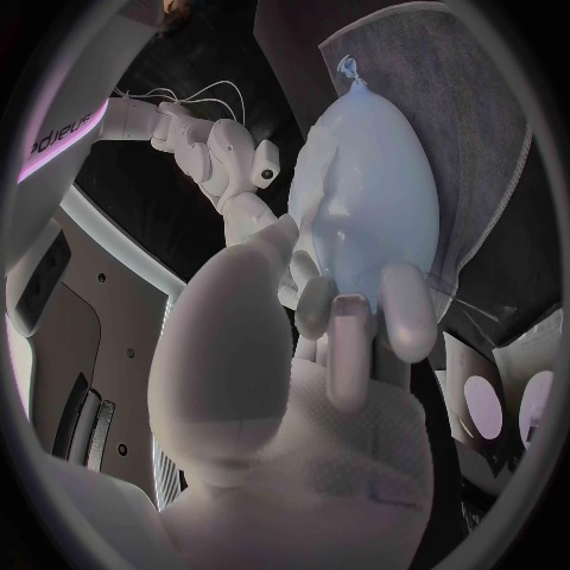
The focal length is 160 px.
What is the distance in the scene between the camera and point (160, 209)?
3.333ft

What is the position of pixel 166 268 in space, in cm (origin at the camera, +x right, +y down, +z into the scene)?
(-127.4, -14.1, 143.1)

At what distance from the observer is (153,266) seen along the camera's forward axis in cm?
129.7

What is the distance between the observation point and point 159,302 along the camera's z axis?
1280 millimetres

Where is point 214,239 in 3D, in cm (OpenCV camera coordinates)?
(-64.3, -32.6, 132.1)

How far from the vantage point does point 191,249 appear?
136.1cm

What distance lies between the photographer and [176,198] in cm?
99.0

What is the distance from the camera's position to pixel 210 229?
125.0 centimetres

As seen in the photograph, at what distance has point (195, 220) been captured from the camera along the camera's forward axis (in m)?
1.155

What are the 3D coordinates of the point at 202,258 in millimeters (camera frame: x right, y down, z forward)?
(-831, -214, 1452)

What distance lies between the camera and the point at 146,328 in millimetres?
1084

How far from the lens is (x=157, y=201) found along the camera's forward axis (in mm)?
961
